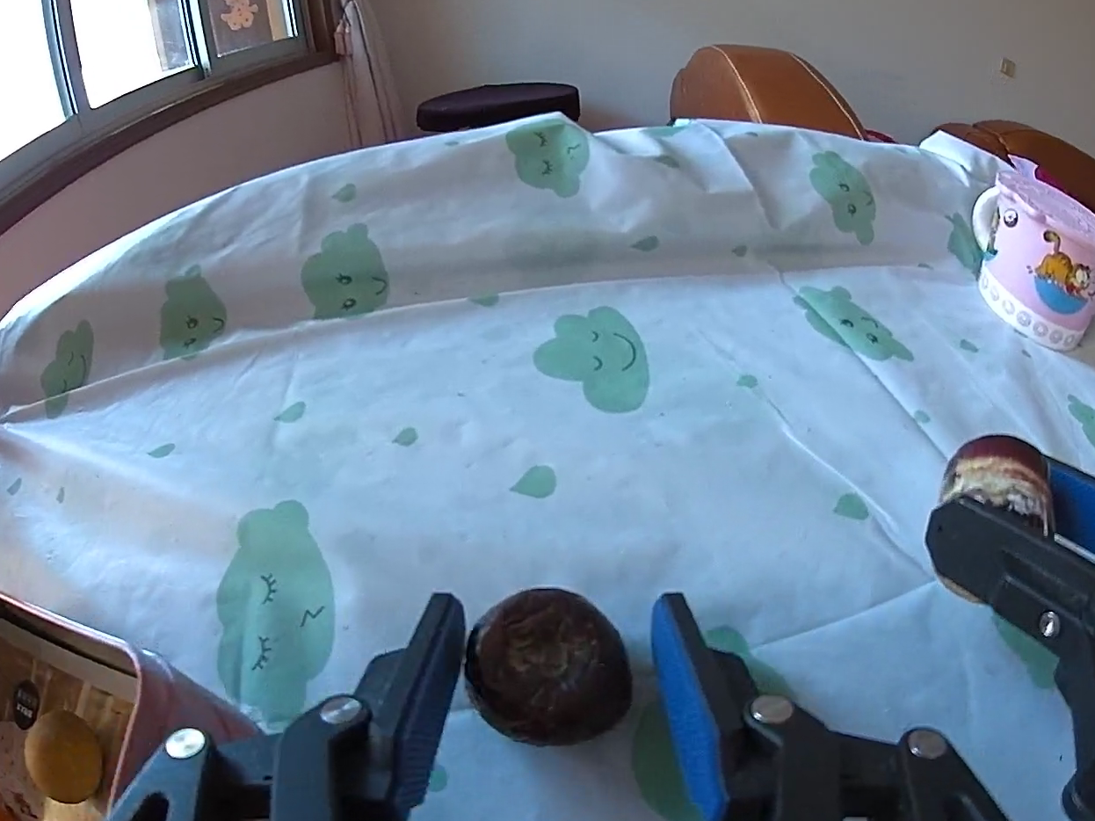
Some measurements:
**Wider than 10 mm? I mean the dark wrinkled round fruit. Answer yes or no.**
yes

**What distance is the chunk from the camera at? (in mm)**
approximately 92 mm

